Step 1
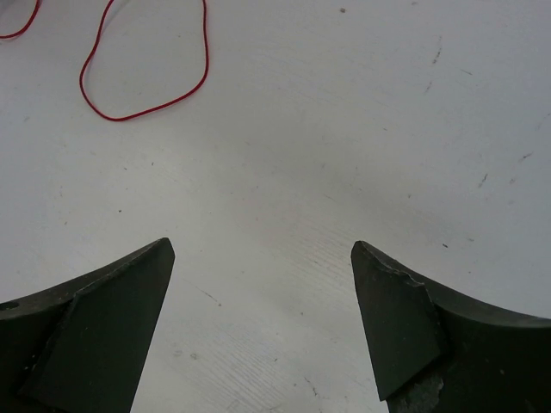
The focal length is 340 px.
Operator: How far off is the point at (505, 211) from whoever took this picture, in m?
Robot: around 0.284 metres
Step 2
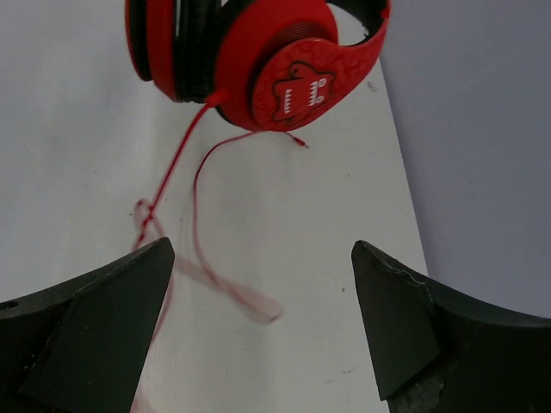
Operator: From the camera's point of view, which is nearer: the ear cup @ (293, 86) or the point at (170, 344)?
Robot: the ear cup @ (293, 86)
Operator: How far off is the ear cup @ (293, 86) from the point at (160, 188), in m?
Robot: around 0.268 metres
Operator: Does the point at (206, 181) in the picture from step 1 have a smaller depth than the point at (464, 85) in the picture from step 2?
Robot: yes
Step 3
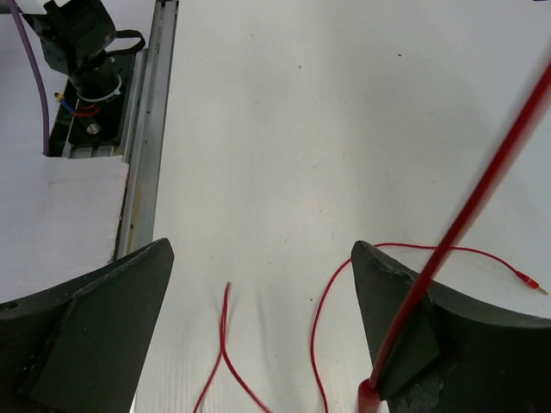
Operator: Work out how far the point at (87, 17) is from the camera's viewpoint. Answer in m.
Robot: around 0.398 metres
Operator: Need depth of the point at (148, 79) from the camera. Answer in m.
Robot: around 0.540 metres
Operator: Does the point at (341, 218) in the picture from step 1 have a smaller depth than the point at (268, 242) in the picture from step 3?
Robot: yes
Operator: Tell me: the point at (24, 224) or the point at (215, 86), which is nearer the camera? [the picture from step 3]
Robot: the point at (24, 224)
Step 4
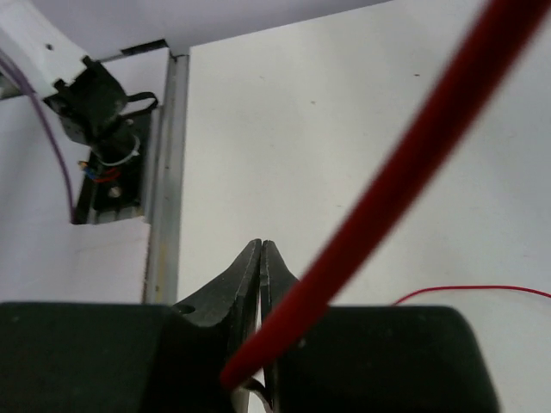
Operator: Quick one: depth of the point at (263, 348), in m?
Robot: around 0.050 metres
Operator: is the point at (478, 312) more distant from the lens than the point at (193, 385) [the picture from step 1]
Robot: no
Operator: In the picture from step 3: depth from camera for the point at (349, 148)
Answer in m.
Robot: around 0.455 metres
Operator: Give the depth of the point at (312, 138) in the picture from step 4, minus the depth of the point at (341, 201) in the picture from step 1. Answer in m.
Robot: 0.178 metres
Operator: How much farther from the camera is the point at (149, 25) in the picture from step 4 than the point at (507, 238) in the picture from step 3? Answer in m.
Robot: 0.287 metres
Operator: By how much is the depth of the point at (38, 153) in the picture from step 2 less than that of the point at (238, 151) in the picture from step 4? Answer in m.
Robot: 0.146 metres
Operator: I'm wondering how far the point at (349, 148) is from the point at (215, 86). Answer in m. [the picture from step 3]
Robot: around 0.232 metres
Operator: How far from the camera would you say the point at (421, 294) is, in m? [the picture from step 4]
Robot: around 0.340 metres
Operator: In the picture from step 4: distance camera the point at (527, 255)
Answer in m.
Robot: around 0.342 metres
